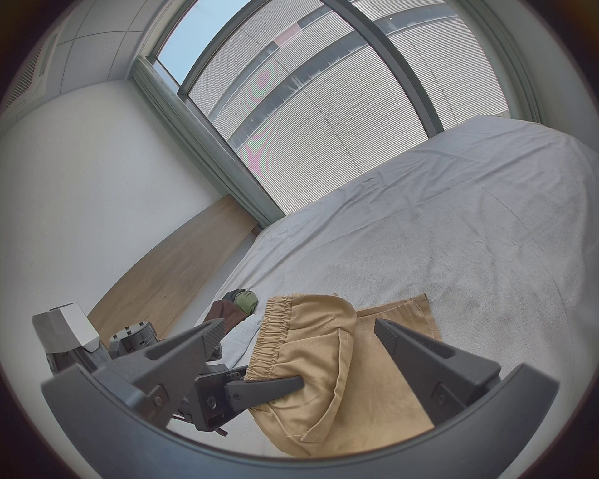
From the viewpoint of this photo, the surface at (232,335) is 433 millimeters away.
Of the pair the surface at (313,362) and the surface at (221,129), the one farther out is the surface at (221,129).
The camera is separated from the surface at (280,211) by 1402 millimeters.
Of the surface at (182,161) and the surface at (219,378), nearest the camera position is the surface at (219,378).
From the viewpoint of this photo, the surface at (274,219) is 1440 millimeters away.
